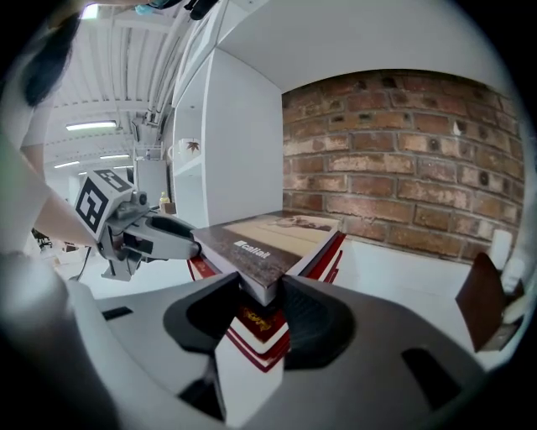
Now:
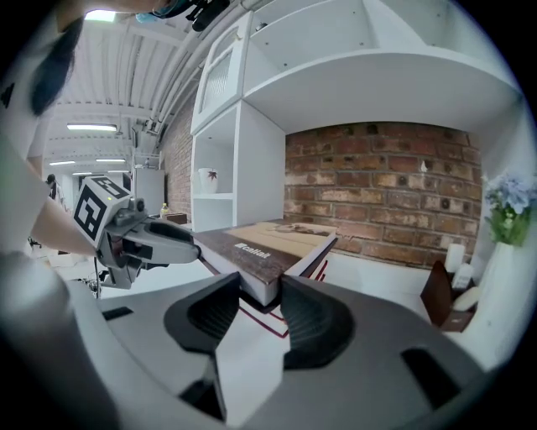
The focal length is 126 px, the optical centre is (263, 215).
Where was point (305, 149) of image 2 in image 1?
[308, 109]
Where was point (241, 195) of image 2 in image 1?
[212, 156]
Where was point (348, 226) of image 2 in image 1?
[369, 204]
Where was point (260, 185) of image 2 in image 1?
[244, 145]
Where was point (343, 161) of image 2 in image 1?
[358, 120]
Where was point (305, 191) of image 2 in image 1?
[311, 161]
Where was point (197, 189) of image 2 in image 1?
[177, 164]
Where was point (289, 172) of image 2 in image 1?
[290, 139]
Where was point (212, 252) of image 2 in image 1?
on the gripper
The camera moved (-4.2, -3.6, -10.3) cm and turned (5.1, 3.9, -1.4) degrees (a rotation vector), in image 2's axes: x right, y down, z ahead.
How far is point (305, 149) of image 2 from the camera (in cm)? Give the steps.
Match in image 1: (308, 109)
Lens distortion: too large to triangulate
Estimated depth: about 46.4 cm
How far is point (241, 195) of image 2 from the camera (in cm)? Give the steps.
Match in image 1: (212, 156)
Lens distortion: too large to triangulate
Estimated depth: about 29.4 cm
